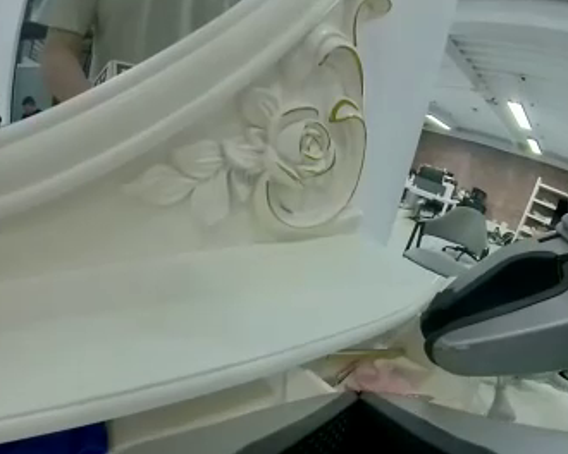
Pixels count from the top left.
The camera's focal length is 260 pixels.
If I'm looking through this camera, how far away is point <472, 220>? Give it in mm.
The camera is 1524 mm from point <472, 220>.
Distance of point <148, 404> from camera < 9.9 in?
yes
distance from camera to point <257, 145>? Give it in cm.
The depth is 21.8 cm.
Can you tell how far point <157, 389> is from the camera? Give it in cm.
It's roughly 10.6 cm from the lens.
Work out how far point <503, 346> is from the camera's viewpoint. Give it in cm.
Around 8.1 cm.
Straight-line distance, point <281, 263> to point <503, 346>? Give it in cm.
About 18.5 cm, straight-line.
